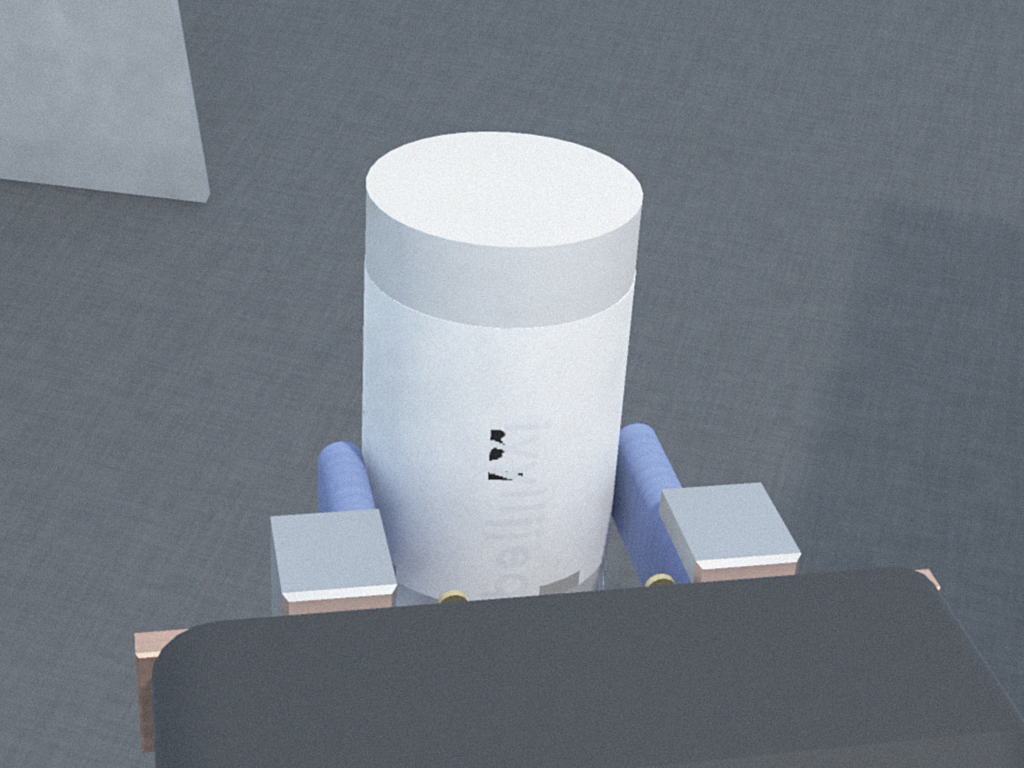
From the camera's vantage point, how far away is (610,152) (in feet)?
5.771

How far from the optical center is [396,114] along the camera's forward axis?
1803 millimetres

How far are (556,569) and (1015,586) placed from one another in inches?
44.75

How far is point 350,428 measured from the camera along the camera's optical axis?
1.511 m

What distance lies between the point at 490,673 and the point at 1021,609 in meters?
1.188

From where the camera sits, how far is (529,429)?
30.9 centimetres

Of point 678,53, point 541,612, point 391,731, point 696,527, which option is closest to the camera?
point 391,731

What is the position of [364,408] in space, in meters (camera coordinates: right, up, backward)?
(-0.027, -0.004, -0.328)

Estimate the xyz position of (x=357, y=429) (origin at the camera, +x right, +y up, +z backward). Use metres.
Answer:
(-0.129, -0.038, -1.510)

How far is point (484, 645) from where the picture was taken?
26.9cm

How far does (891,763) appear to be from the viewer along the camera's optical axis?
254 millimetres

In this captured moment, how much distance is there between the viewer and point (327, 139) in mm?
1776

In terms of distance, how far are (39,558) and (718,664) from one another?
4.012 feet

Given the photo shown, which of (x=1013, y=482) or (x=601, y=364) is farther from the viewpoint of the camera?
(x=1013, y=482)

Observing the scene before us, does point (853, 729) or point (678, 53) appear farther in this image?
point (678, 53)

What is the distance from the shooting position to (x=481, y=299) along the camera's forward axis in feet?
0.971

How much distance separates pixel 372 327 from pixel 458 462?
0.028 meters
